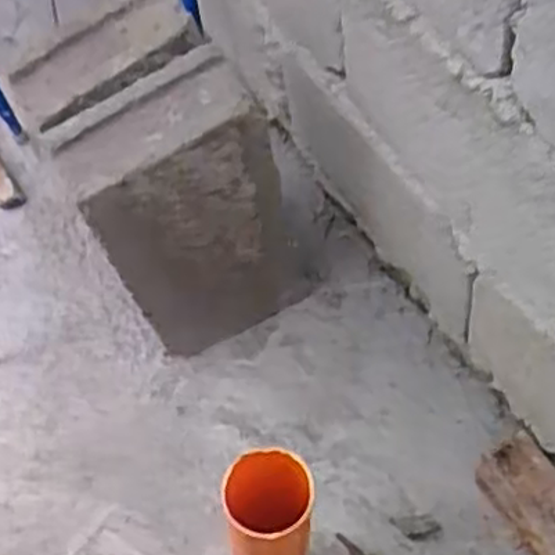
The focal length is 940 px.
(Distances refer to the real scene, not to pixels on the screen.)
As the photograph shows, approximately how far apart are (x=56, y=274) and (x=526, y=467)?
2.318ft

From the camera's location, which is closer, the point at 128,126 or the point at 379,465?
the point at 128,126

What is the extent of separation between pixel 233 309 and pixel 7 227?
0.414m

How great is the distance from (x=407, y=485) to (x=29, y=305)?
1.922 feet

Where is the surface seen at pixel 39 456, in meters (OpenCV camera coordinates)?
(-0.312, 0.235, 1.229)

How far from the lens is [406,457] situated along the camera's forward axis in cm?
119.1

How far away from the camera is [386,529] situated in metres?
1.145

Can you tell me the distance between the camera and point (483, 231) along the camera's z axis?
0.968 meters

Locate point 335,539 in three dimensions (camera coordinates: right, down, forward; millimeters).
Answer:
(71, 322, 1134)

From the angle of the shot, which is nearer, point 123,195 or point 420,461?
point 123,195

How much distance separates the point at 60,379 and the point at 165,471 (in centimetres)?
20.7

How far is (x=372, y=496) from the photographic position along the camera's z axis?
1.165 m

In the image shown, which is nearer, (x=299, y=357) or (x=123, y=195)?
(x=123, y=195)

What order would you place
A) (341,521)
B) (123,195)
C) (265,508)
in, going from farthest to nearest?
(341,521) → (123,195) → (265,508)

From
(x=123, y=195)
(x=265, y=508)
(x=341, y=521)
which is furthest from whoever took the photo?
(x=341, y=521)

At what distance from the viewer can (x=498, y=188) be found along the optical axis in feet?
2.915

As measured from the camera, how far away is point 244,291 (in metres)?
1.205

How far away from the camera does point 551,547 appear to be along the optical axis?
107.4 centimetres

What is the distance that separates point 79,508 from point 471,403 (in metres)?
0.523

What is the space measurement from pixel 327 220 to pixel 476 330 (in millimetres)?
340

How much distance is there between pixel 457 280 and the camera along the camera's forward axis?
3.655 feet

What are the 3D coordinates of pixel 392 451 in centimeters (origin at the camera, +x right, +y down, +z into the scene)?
(14.8, 22.4, 119.3)

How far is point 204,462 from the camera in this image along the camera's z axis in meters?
1.214
